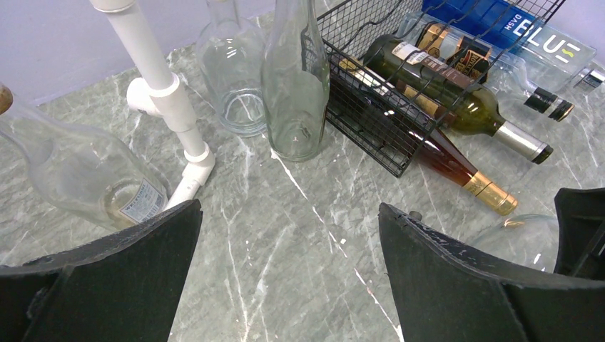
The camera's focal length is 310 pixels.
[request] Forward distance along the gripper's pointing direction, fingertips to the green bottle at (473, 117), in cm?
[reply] 25.3cm
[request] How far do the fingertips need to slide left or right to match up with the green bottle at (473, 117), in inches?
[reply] right: 9.6in
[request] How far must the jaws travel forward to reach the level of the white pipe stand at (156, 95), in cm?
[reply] 16.2cm
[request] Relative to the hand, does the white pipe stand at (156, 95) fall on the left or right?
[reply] left
